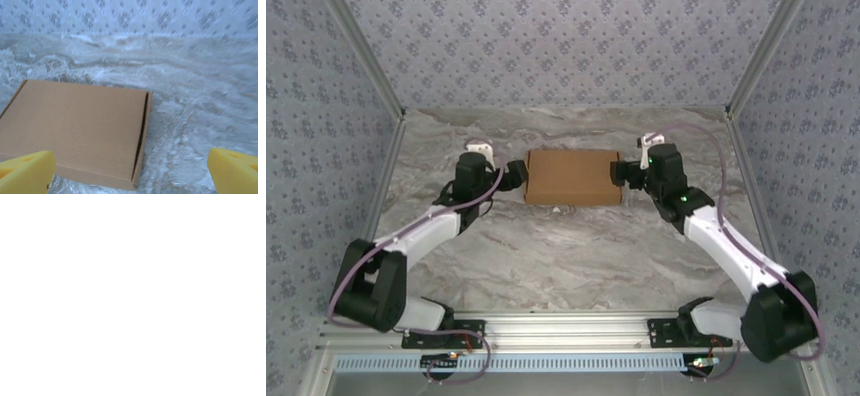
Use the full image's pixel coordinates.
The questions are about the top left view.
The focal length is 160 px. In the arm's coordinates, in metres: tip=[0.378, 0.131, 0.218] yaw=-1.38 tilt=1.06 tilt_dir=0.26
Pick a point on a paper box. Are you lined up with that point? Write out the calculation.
Paper box: pixel (77, 129)
Going straight down, the gripper lands at: (145, 189)
Offset right in the picture ≈ -0.107 m
Offset up in the picture ≈ 0.085 m
Picture right, in the arm's axes = (cos(yaw), sin(yaw)) = (cos(-1.38), sin(-1.38)) = (0.190, -0.982)
Picture up, in the arm's axes = (-sin(yaw), cos(yaw)) = (0.982, 0.190)
Move = offset right × picture right + offset up × picture up = -0.107 × (0.190, -0.982) + 0.085 × (0.982, 0.190) = (0.063, 0.121) m
Target = tip + move = (0.378, 0.131) + (0.063, 0.121) = (0.441, 0.252) m
Length of the move = √(0.063² + 0.121²) = 0.136 m
Lined up (within 0.02 m)? 0.136 ≥ 0.02, so no
